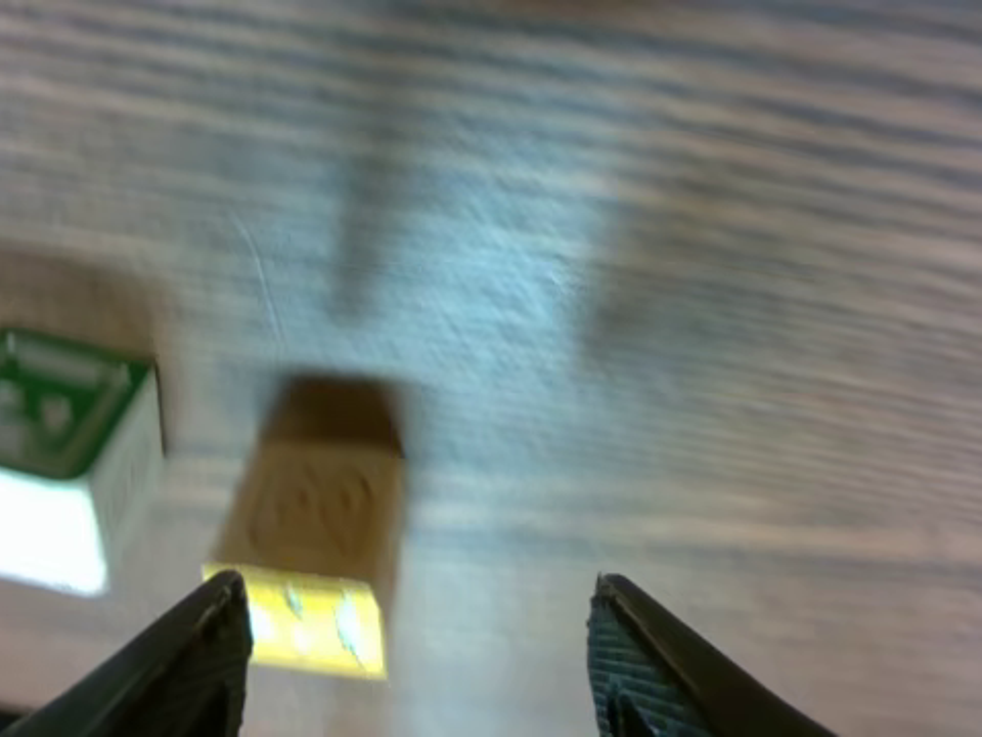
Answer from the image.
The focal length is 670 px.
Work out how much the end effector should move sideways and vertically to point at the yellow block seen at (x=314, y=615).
17 millimeters to the left, then 12 millimeters down
